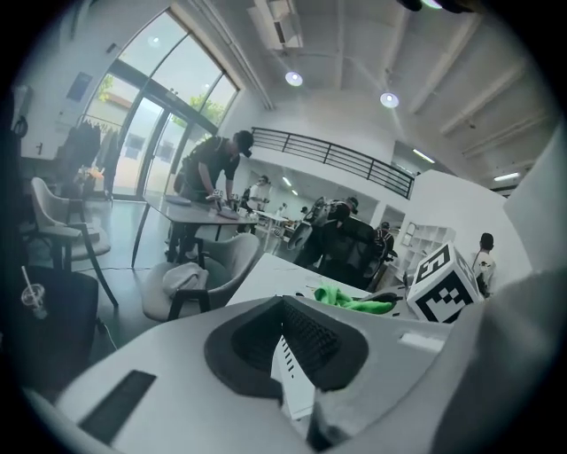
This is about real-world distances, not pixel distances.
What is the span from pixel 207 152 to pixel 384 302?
1.604m

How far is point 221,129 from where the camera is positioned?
3.442 meters

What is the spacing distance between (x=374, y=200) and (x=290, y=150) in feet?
10.631

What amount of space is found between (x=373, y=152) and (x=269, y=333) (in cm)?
515.0

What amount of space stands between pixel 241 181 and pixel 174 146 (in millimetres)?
2905

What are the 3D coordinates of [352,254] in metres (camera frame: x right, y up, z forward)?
(0.656, -0.251, 1.145)

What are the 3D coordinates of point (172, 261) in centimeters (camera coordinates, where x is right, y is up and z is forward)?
(-71.3, -21.8, 72.2)

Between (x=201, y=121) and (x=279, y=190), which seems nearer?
(x=201, y=121)

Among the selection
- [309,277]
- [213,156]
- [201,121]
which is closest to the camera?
[309,277]

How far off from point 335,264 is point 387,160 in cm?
443.2

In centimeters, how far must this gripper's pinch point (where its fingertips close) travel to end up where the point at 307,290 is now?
23.4

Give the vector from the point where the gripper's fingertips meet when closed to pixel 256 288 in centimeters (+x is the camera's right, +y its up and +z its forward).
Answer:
(-8.1, -12.6, 26.2)

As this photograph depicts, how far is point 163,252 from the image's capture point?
4.464 ft

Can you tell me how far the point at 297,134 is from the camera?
4.029 meters

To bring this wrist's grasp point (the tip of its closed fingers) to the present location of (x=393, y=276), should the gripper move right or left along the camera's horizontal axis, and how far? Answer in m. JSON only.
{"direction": "right", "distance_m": 2.375}

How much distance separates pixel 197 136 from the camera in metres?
3.002

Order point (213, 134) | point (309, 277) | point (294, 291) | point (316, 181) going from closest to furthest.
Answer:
point (294, 291) < point (309, 277) < point (213, 134) < point (316, 181)

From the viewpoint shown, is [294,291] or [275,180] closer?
[294,291]

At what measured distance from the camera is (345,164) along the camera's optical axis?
3.719 metres

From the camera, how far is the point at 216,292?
44.9 cm

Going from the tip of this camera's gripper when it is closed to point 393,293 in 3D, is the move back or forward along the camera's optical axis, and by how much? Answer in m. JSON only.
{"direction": "forward", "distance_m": 0.058}

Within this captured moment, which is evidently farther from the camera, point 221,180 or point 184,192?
point 221,180

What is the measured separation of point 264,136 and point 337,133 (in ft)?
8.403

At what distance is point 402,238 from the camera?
2643 mm

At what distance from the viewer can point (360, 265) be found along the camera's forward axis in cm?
114.0

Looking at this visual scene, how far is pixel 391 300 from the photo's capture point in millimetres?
169

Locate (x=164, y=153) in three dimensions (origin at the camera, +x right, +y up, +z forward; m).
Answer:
(-2.871, 1.821, 2.410)
